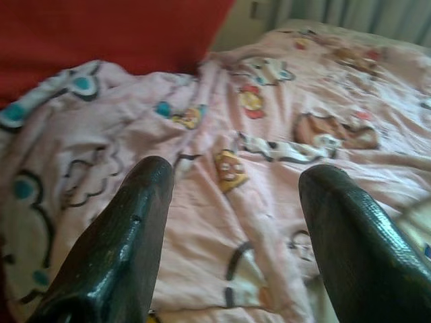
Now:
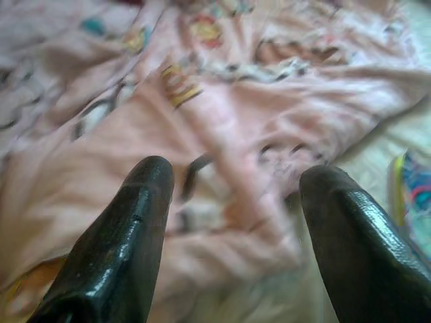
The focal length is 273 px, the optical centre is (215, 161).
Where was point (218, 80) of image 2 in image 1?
[260, 157]
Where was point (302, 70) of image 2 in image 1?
[335, 151]
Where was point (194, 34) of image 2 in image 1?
[242, 104]
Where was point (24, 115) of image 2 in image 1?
[108, 184]
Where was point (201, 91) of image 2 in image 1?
[248, 178]
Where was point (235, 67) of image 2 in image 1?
[276, 144]
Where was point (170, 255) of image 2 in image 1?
out of view
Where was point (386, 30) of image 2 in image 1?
[420, 106]
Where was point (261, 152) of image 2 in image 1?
[293, 237]
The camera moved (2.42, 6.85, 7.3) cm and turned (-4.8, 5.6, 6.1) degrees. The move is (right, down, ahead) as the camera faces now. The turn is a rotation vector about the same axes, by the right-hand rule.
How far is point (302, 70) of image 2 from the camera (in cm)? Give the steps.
Match in image 1: (335, 151)
Lens distortion: small
Without the rotation = (335, 151) rotated by (4.8, -5.6, -6.1) degrees = (302, 118)
Parallax in y = 118 - 70 = 48 px
Pixels from centre = 118 - 161 = -43 px
Depth = (focal length * move down - pixels from centre * move ahead) / parallax = (273 * 6.85 - (-43) * 7.3) / 48 = (1870.05 - (-313.9)) / 48 = 2183.95 / 48 = 45.5 cm
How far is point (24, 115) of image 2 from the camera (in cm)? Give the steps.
Match in image 1: (108, 184)
Lens distortion: small
Without the rotation = (108, 184) rotated by (4.8, -5.6, -6.1) degrees = (79, 175)
Parallax in y = 175 - 115 = 60 px
Pixels from centre = 175 - 161 = 14 px
Depth = (focal length * move down - pixels from centre * move ahead) / parallax = (273 * 6.85 - 14 * 7.3) / 60 = (1870.05 - 102.2) / 60 = 1767.85 / 60 = 29.5 cm
